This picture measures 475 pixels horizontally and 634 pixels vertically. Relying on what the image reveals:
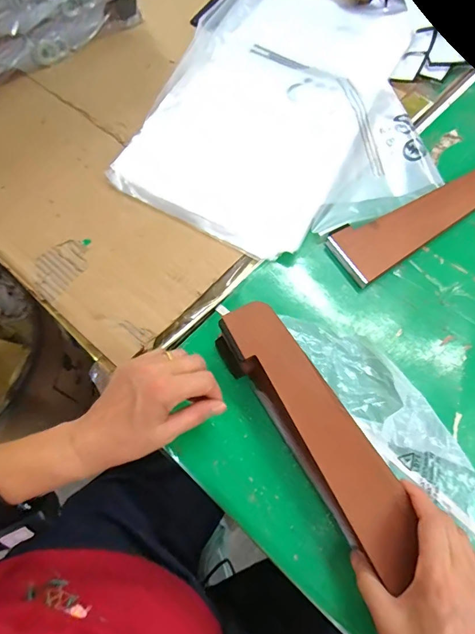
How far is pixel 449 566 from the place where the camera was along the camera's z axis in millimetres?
288

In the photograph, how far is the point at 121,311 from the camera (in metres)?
0.454

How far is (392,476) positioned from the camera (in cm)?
34.5

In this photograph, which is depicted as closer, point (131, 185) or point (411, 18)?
point (131, 185)

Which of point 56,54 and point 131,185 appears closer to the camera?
point 131,185

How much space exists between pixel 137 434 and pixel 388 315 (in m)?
0.317

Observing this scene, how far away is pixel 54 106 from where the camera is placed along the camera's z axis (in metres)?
0.576

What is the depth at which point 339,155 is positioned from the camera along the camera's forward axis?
1.790 feet

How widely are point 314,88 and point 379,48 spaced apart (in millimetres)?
150

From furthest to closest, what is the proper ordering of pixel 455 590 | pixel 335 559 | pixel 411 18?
pixel 411 18 > pixel 335 559 > pixel 455 590

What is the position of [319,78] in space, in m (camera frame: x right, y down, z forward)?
(0.122, -0.355, 0.577)

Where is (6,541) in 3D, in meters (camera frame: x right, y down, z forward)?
(-0.197, 0.192, 0.332)

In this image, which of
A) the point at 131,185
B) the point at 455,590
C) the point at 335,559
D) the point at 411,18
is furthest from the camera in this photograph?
the point at 411,18

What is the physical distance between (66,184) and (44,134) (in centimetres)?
10.0

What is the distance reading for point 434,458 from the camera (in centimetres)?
39.3

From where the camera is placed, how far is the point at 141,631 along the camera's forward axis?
0.325 metres

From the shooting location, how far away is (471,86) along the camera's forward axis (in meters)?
0.618

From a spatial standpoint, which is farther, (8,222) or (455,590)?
(8,222)

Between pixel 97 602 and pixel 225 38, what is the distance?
0.754m

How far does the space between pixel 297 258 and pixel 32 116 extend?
1.440ft

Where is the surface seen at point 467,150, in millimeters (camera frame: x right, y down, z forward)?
(342, -248, 570)

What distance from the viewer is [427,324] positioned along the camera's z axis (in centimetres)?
45.7

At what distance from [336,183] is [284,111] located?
13.8cm
